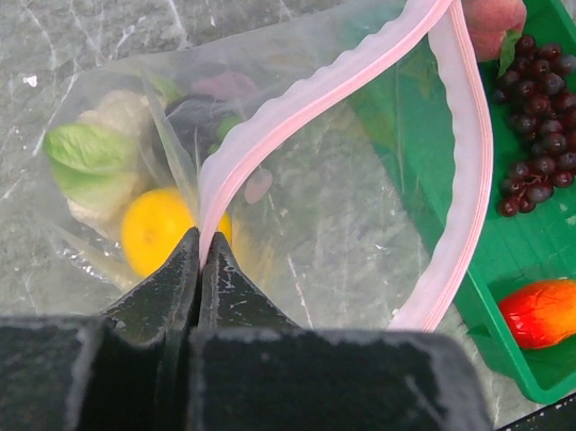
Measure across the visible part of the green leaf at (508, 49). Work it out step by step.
Actual size ≈ 4.3 cm
Edges: (501, 74), (514, 30)
Apparent size = √((514 − 501)² + (74 − 30)²) = 46 px
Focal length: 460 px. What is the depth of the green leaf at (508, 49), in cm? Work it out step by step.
Depth = focal length × actual size ÷ apparent size = 460 × 4.3 ÷ 46 = 43.0 cm
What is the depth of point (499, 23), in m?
0.434
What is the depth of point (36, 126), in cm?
40.5
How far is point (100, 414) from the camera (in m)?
0.037
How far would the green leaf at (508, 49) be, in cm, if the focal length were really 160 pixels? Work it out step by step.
Depth = focal length × actual size ÷ apparent size = 160 × 4.3 ÷ 46 = 15.0 cm
